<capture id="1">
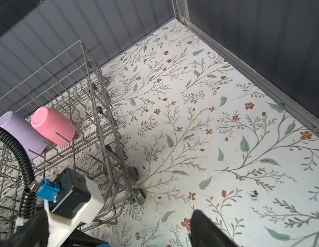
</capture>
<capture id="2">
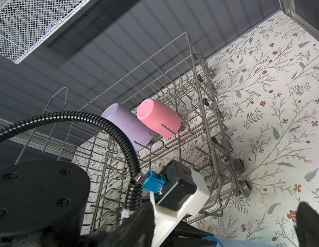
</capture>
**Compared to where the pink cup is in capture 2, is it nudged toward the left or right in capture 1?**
left

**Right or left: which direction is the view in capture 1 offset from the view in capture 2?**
right

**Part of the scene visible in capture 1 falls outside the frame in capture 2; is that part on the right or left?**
right

